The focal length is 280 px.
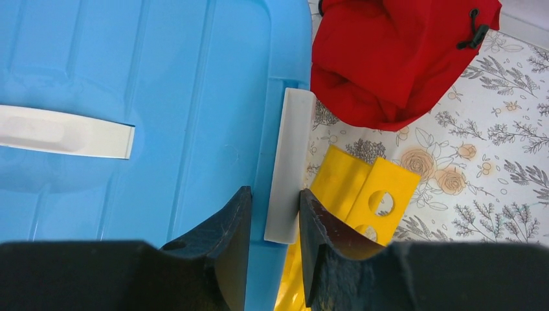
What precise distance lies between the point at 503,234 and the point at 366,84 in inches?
8.76

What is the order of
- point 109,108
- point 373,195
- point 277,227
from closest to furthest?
1. point 277,227
2. point 109,108
3. point 373,195

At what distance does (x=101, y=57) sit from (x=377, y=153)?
0.905ft

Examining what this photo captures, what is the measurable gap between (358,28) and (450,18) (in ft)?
0.278

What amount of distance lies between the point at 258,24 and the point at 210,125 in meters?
0.063

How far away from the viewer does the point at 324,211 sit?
0.105 metres

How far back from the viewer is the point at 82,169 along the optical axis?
16.5 centimetres

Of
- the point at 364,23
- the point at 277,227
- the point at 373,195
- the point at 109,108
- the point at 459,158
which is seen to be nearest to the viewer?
the point at 277,227

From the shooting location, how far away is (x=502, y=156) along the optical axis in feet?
1.010

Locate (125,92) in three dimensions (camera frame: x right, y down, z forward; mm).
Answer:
(-90, -39, 165)

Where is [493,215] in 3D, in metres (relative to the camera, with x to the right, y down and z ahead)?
(0.238, 0.062, 0.304)

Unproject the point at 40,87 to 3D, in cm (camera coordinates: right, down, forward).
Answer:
(-14.7, -4.4, 17.1)

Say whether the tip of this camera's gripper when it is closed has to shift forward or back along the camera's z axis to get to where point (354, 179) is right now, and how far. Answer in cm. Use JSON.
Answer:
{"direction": "forward", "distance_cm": 16.0}

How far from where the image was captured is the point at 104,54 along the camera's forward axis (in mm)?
168

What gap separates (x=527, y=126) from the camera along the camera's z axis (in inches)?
12.11

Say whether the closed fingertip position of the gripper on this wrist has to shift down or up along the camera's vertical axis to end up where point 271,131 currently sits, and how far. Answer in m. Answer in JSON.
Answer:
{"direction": "up", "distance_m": 0.033}

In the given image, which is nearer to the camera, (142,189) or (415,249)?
(415,249)

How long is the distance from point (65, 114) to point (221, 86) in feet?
0.312

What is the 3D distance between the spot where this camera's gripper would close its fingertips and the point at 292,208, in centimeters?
1.2

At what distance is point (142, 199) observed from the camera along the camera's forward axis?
160 mm

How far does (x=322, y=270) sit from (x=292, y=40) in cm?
12.6

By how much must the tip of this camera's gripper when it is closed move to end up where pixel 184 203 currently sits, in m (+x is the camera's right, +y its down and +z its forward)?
(-0.051, 0.007, 0.008)

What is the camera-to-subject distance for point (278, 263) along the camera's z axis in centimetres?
14.8

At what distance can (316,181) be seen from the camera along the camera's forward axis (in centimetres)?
32.0

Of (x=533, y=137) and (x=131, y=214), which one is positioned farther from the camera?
(x=533, y=137)

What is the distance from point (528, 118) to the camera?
1.010ft

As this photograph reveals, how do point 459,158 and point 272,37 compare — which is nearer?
point 272,37
